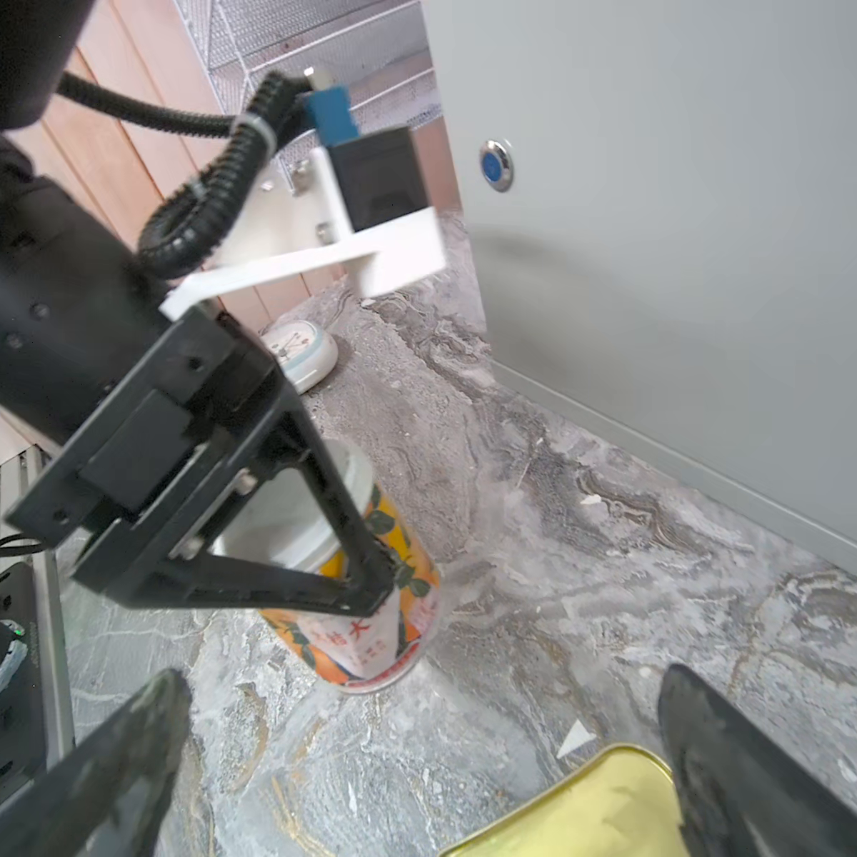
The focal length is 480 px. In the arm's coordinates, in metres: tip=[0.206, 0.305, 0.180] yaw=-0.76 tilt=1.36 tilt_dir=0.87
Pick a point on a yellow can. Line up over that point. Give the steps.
Yellow can: pixel (359, 653)
Going straight down, the gripper lands at: (510, 840)
Gap right in the picture ≈ -0.039 m
Gap up in the picture ≈ 0.043 m
Picture right, in the arm's axes = (cos(yaw), sin(yaw)) = (cos(-0.76), sin(-0.76)) = (0.725, -0.689)
Picture up, in the arm's axes = (-sin(yaw), cos(yaw)) = (0.689, 0.725)
Move = gap right × picture right + gap up × picture up = -0.039 × (0.725, -0.689) + 0.043 × (0.689, 0.725) = (0.001, 0.058) m
Goal = tip + move = (0.206, 0.305) + (0.001, 0.058) = (0.207, 0.363) m
Length of the move = √(0.001² + 0.058²) = 0.058 m
Lined up before the move (within 0.02 m)? 0.058 ≥ 0.02, so no
